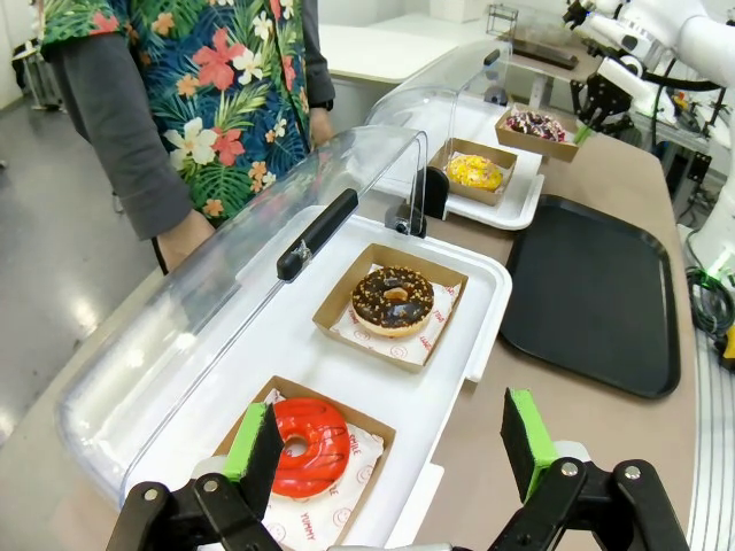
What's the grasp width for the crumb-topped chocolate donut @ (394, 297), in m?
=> 0.09m or so.
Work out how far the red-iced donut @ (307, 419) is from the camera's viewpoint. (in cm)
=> It's 35cm away.
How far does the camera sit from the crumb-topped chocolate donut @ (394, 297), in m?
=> Approximately 0.46m.
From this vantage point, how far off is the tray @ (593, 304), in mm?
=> 497mm or so.
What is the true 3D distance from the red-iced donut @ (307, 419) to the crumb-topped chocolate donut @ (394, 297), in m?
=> Approximately 0.18m.
